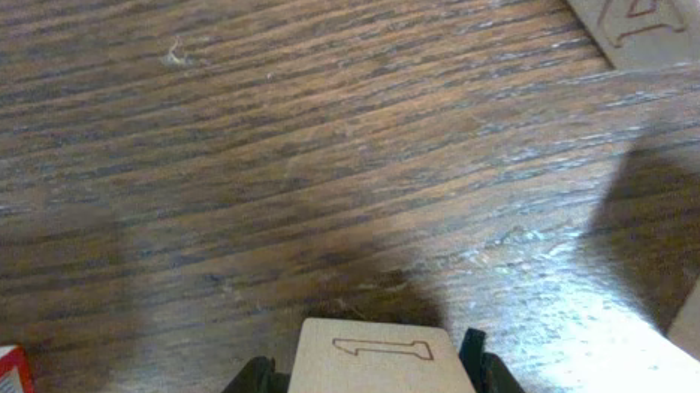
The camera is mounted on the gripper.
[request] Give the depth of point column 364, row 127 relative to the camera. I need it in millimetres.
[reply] 101mm
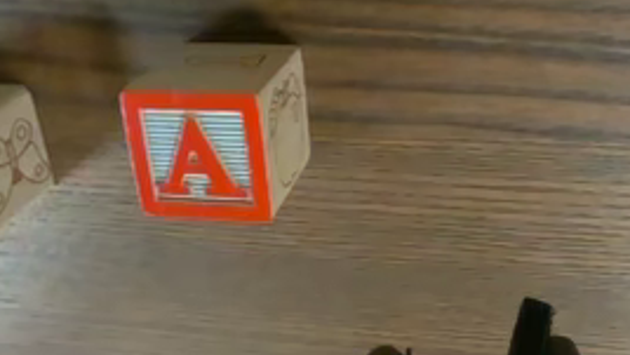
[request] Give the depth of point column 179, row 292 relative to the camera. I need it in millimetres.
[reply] 225mm
